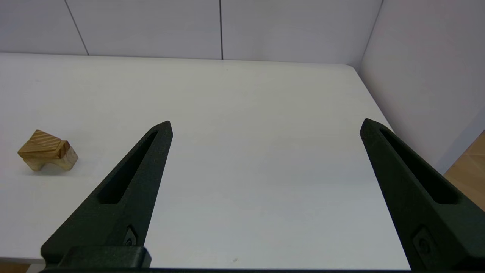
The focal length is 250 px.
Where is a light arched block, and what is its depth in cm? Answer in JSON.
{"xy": [66, 161], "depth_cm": 37.9}
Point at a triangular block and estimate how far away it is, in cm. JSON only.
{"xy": [40, 145], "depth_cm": 36.7}
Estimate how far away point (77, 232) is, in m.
0.066
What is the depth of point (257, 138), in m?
0.454
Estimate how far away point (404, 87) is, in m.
0.505
